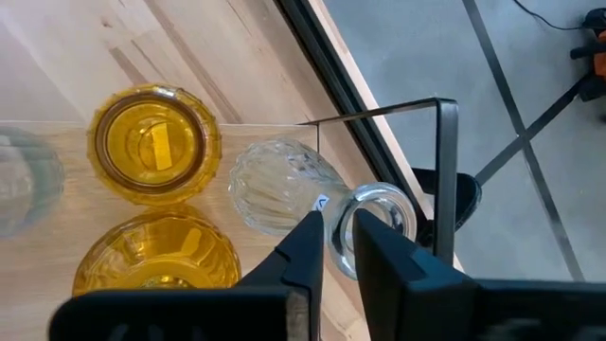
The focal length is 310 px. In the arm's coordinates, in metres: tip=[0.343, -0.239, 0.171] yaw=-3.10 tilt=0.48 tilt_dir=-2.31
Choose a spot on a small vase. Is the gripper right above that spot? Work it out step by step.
Small vase: at (287, 184)
Where the gripper would land: (335, 222)
Gap right in the picture ≈ -0.007 m
Gap up in the picture ≈ 0.011 m
Picture right, in the arm's axes = (cos(yaw), sin(yaw)) = (cos(-3.10), sin(-3.10)) = (-0.999, -0.042)
Picture up, in the arm's axes = (-sin(yaw), cos(yaw)) = (0.042, -0.999)
Move = gap right × picture right + gap up × picture up = -0.007 × (-0.999, -0.042) + 0.011 × (0.042, -0.999) = (0.007, -0.011) m
Goal = tip + move = (0.343, -0.239) + (0.007, -0.011) = (0.350, -0.250) m
Length of the move = √(0.007² + (-0.011)²) = 0.013 m
Lined up (within 0.02 m)? 0.013 < 0.02, so yes
